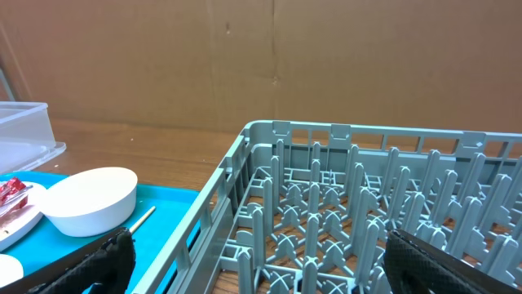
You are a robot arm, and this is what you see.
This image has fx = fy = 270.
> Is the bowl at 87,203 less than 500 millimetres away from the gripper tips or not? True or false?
true
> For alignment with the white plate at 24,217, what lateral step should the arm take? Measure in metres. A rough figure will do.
My estimate is 0.34 metres left.
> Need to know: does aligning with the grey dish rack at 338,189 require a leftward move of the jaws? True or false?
false
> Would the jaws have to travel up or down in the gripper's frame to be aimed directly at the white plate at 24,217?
The gripper should go down.
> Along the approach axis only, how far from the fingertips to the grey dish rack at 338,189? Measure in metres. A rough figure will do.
0.28 metres ahead.
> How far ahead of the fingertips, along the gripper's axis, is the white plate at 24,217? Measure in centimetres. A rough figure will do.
The white plate at 24,217: 22 centimetres.
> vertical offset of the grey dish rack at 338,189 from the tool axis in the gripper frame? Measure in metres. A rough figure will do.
Move 0.16 metres down.
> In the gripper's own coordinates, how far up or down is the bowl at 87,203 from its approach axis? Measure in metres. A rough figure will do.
Move 0.17 metres down.
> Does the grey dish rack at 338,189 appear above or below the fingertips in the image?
The grey dish rack at 338,189 appears above the fingertips in the image.
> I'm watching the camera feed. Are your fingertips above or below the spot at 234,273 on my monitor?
In the photo, the fingertips are above the spot at 234,273.
